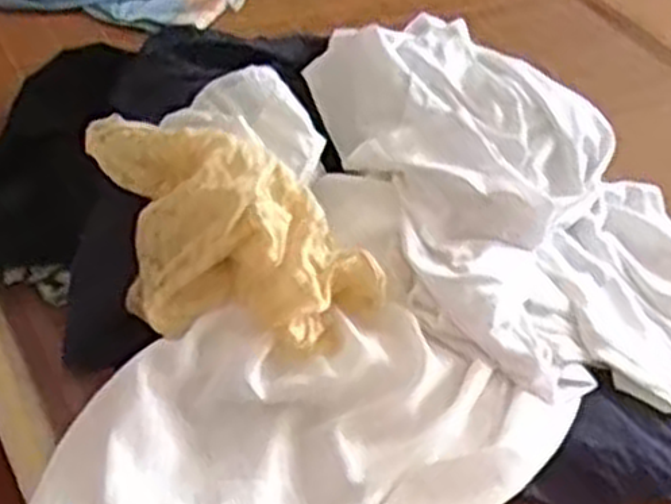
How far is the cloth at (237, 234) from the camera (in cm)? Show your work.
Endpoints: (127, 289), (385, 289)
Actual size: about 18.3 cm
Apparent size = 385 - 127 = 258 px
Focal length: about 1030 px
Distance = focal length * actual size / apparent size = 1030 * 18.3 / 258 = 73.1 cm
